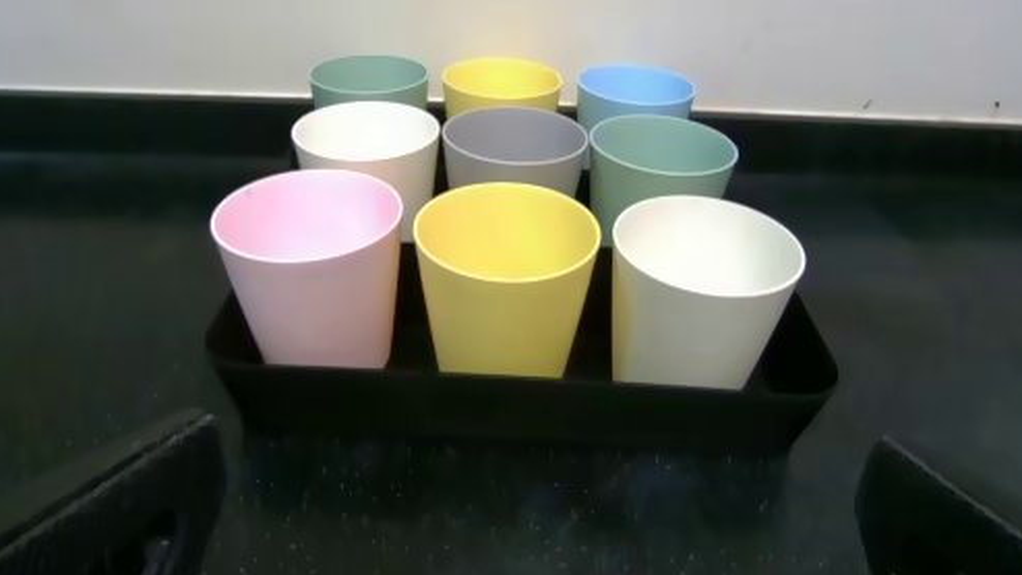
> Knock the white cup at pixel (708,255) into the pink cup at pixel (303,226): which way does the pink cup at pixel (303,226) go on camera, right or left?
left
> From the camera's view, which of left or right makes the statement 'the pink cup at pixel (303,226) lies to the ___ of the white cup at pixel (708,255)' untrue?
right
